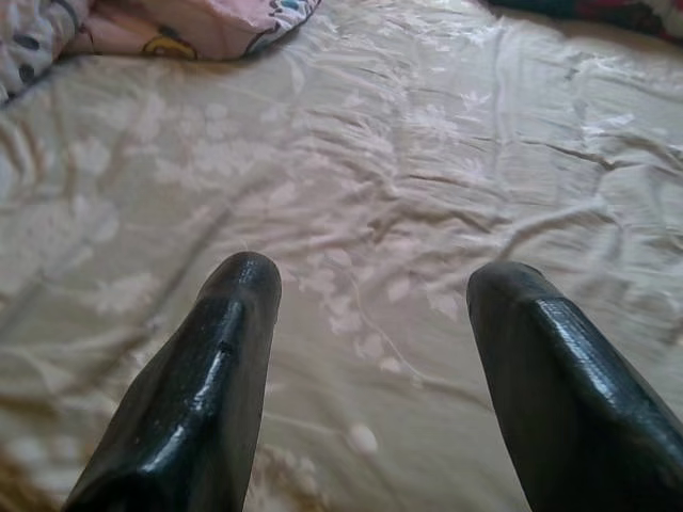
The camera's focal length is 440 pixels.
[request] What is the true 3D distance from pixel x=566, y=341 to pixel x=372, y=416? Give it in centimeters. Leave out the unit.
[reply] 27.5
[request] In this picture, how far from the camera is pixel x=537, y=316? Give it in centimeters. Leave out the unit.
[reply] 7.2
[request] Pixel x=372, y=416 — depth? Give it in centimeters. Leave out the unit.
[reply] 31.8
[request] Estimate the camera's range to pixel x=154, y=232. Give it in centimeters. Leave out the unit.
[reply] 39.7
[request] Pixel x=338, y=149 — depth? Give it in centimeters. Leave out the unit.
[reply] 52.4
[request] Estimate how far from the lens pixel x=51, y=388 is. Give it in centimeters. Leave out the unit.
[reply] 29.9
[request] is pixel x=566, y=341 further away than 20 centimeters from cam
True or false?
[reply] false
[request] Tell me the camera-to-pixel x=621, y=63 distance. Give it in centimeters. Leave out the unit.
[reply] 81.8
